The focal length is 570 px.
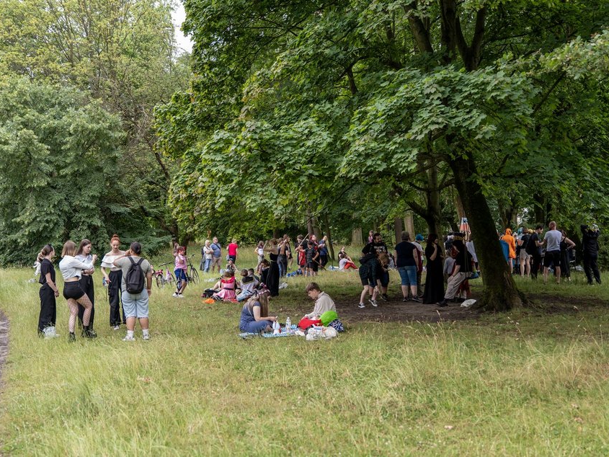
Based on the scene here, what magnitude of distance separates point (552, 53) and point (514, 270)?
13.9 m

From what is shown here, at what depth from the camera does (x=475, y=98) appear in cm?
870

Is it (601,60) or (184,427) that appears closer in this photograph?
(184,427)

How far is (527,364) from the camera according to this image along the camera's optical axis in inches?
267

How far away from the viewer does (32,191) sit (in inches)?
1138

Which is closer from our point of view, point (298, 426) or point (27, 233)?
point (298, 426)

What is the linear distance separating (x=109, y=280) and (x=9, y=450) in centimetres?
595

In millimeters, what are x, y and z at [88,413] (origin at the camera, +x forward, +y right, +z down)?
(6121, -2323, 1986)

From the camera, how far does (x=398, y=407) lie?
5.86 metres

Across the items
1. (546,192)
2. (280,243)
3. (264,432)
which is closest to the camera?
(264,432)

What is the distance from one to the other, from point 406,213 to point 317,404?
19.1 meters

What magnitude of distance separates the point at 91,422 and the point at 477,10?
30.0 feet

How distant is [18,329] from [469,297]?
1011 cm

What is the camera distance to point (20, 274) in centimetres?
2442

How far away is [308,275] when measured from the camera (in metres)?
22.9

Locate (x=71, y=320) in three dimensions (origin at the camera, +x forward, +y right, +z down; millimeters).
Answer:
(10173, -4158, 1641)

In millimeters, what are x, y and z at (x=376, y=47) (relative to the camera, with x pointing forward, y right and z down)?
(12787, 1602, -4016)

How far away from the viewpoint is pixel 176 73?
31712mm

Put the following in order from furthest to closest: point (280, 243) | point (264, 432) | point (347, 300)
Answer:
point (280, 243), point (347, 300), point (264, 432)

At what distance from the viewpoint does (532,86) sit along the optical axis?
8968 millimetres

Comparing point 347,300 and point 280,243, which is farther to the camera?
point 280,243

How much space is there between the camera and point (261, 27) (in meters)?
13.7

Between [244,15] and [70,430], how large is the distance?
10393 mm
